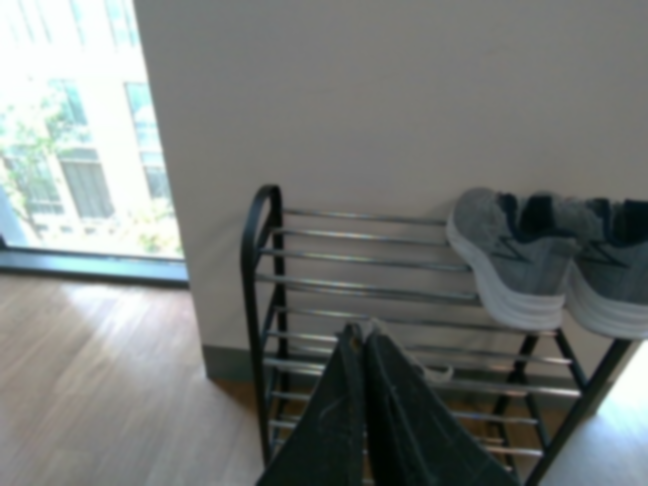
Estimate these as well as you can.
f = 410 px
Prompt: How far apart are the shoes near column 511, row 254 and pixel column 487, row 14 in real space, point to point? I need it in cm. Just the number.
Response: 29.0

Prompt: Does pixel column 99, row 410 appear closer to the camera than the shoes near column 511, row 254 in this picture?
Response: No

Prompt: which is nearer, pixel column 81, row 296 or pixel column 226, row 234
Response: pixel column 226, row 234

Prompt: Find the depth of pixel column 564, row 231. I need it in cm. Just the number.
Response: 35.9

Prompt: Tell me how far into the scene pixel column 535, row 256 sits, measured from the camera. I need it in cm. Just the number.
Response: 37.7

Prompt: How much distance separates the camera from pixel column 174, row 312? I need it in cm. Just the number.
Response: 113.4

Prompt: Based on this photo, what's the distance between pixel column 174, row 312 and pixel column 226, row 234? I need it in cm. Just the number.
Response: 56.0

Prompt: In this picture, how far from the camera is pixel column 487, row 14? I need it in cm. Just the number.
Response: 47.1

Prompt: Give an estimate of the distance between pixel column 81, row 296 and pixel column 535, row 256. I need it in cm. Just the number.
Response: 122.5

